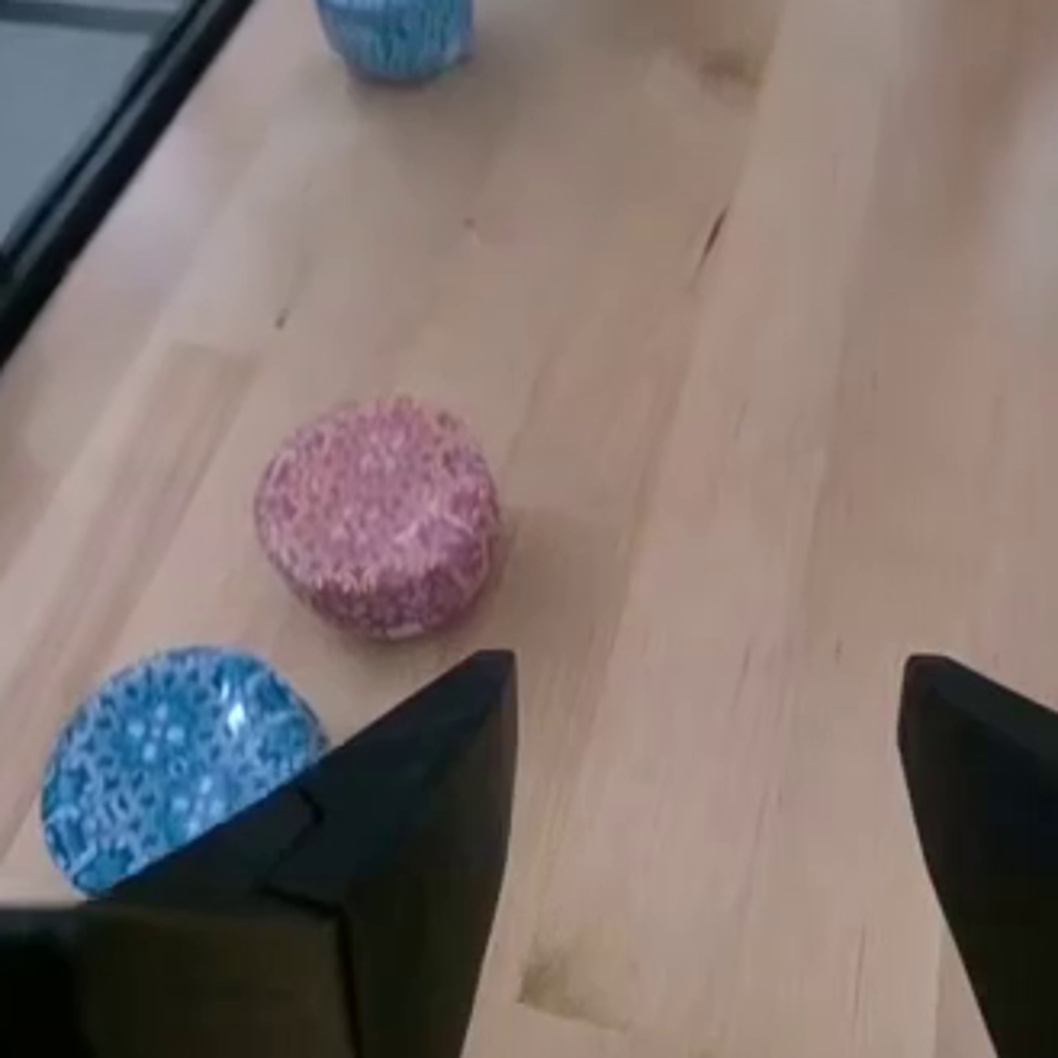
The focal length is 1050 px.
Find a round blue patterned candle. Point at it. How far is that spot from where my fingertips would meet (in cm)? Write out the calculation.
Where the fingertips would meet: at (722, 698), depth ≈ 10.9 cm
Round blue patterned candle: at (403, 11), depth ≈ 39.1 cm
Ahead = object depth - fingertip depth = 39.1 - 10.9 = 28.2 cm
Right of the fingertips ≈ -9.3 cm
Down from the fingertips ≈ -21.0 cm
Total distance = sqrt(ahead^2 + right^2 + down^2) = sqrt(28.2^2 + (-9.3)^2 + (-21.0)^2) = 36.4 cm
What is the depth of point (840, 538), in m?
0.299
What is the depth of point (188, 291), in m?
0.369
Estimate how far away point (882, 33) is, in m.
0.415
